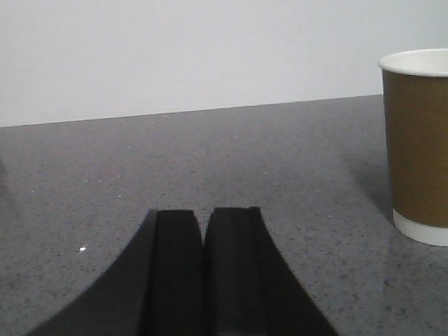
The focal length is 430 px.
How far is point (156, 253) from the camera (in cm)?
9.3
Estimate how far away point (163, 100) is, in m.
0.705
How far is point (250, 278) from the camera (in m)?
0.084
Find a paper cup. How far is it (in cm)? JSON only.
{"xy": [439, 147], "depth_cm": 28.1}
